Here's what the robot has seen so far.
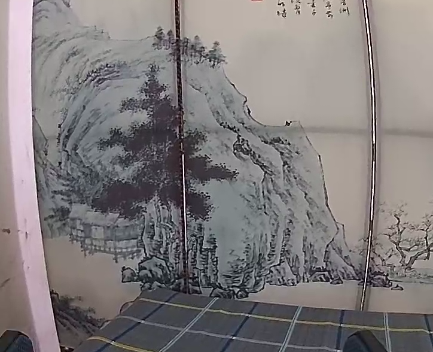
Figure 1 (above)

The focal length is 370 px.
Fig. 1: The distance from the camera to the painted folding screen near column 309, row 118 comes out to 901 mm.
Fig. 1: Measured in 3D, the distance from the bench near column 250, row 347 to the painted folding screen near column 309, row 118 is 560 mm.
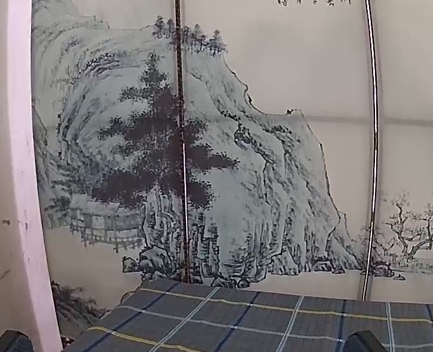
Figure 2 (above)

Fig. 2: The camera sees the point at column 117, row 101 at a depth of 988 mm.
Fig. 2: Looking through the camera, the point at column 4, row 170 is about 1041 mm away.
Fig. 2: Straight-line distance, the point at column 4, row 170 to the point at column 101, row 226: 381 mm.
